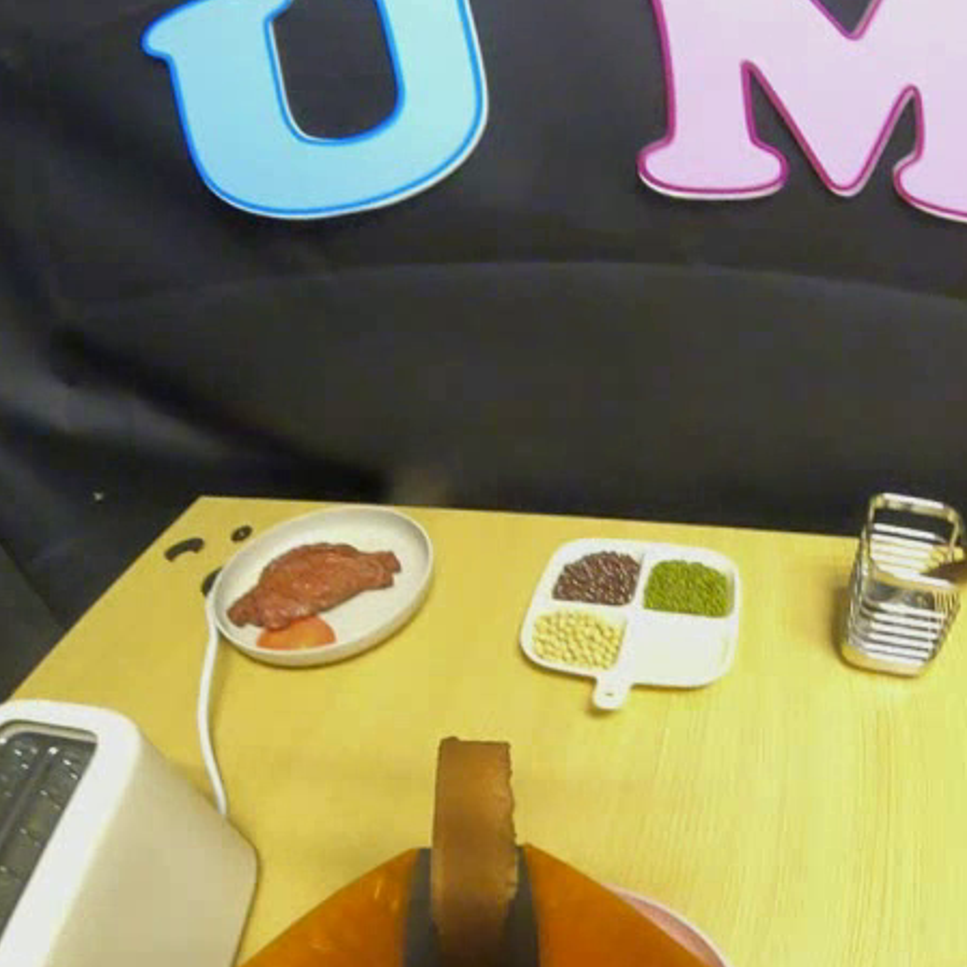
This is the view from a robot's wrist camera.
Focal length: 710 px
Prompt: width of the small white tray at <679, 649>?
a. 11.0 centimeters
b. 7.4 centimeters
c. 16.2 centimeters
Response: c

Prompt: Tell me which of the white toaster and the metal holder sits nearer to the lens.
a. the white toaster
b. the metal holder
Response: a

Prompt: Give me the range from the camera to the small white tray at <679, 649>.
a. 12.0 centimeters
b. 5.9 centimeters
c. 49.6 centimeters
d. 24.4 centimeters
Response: c

